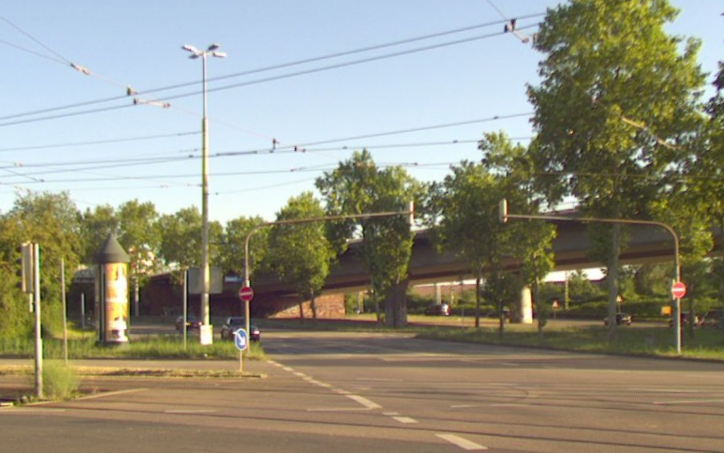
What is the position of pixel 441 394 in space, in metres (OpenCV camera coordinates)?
(1.72, 3.56, 20.23)

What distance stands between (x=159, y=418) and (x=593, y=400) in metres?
8.73

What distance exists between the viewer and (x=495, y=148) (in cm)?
5521

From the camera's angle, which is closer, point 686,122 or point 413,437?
point 413,437

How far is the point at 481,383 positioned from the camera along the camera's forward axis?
2491 centimetres

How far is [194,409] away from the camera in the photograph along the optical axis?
16.7m

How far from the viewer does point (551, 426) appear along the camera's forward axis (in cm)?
1377

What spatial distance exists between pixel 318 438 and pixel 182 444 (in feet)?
5.97

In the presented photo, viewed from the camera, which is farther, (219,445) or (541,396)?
(541,396)

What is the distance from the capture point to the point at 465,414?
620 inches

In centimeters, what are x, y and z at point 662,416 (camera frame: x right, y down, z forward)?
(478, 297, 1502)

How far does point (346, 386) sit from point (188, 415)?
859 cm

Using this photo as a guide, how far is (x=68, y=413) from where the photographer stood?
16041 mm

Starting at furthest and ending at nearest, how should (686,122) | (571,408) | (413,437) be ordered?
(686,122) → (571,408) → (413,437)

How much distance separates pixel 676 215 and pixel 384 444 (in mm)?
58388

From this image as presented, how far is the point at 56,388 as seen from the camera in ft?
65.9

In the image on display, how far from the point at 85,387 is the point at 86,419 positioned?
8.98 metres

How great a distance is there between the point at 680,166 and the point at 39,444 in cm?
5149

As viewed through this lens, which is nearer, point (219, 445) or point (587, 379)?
point (219, 445)

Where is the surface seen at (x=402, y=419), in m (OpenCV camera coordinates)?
(0.63, 2.98, 14.70)

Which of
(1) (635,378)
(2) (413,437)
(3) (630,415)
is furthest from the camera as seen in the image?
(1) (635,378)

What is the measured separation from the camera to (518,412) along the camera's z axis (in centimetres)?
1561

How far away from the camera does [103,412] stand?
1621 centimetres
